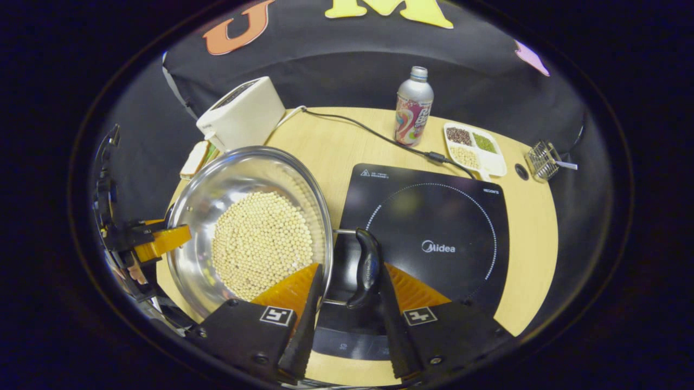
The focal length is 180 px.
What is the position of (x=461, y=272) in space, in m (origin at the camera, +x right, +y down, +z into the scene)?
(0.129, 0.096, 0.152)

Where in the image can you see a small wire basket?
(542, 160)

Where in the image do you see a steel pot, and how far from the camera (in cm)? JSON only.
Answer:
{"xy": [217, 183], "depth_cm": 20.4}

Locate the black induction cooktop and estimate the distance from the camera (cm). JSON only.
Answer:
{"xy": [434, 227], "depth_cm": 18.6}

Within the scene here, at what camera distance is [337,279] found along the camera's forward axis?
17.2cm

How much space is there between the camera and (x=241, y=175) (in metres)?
0.210

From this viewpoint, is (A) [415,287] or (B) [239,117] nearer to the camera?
(A) [415,287]

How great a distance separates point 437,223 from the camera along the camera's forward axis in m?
0.188

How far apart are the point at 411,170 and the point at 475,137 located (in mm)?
227

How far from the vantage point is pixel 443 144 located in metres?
0.291

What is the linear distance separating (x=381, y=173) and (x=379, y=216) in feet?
0.233

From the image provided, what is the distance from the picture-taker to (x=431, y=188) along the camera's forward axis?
0.696ft

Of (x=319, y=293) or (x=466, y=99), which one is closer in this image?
(x=319, y=293)

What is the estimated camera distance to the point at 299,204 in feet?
0.692

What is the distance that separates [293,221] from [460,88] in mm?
514

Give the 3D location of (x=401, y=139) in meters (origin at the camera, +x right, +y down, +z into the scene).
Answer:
(0.095, -0.121, 0.287)

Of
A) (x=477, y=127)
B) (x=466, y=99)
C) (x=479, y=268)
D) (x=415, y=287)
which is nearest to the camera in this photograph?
(x=415, y=287)

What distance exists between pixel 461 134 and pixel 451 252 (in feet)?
0.948

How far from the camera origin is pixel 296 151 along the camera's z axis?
33.5cm

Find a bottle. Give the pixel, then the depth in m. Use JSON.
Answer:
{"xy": [413, 105], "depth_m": 0.208}

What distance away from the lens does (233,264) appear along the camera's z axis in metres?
0.185
